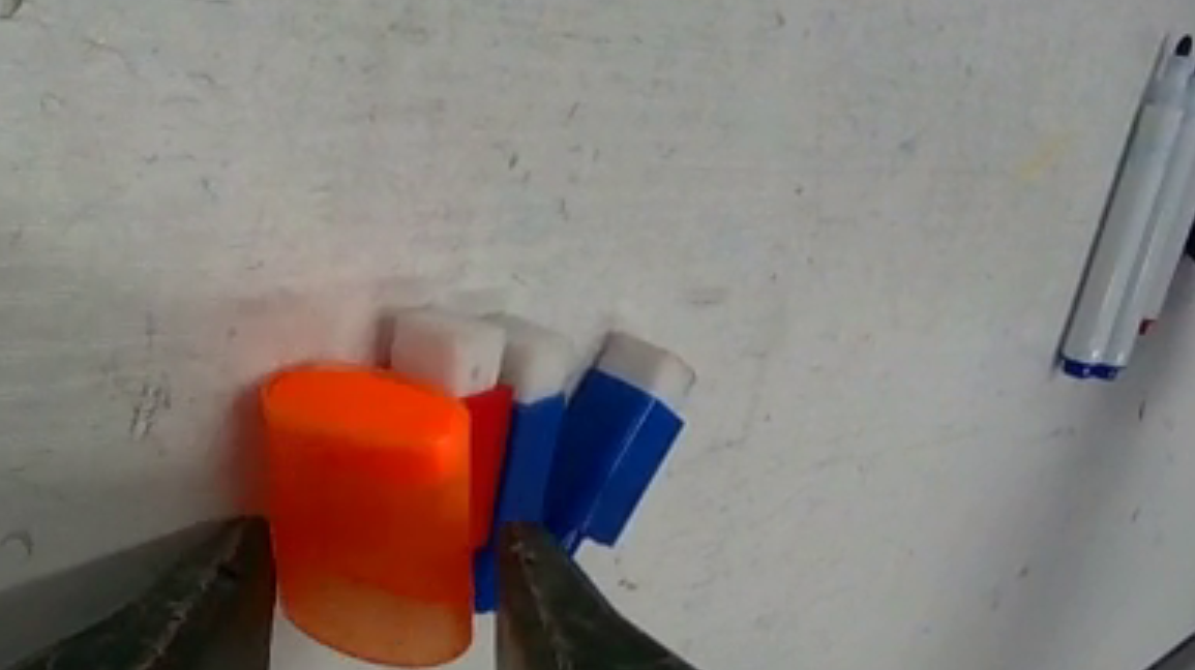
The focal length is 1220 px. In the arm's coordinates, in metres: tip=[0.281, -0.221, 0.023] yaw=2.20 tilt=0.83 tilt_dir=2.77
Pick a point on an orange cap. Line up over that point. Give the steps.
Orange cap: pixel (364, 445)
Where the gripper would land: (376, 545)
Offset right in the image ~ -0.003 m
Offset up in the image ~ 0.017 m
Image right, in the arm's axes = (cos(yaw), sin(yaw)) = (cos(2.20), sin(2.20)) = (-0.589, 0.808)
Image up, in the arm's axes = (-sin(yaw), cos(yaw)) = (-0.808, -0.589)
Move = offset right * image right + offset up * image up = -0.003 * (-0.589, 0.808) + 0.017 * (-0.808, -0.589) = (-0.012, -0.012) m
Target = tip + move = (0.281, -0.221) + (-0.012, -0.012) = (0.269, -0.233) m
Length of the move = sqrt((-0.012)**2 + (-0.012)**2) = 0.017 m
Lined up before the move (within 0.02 m)? 0.017 < 0.02, so yes
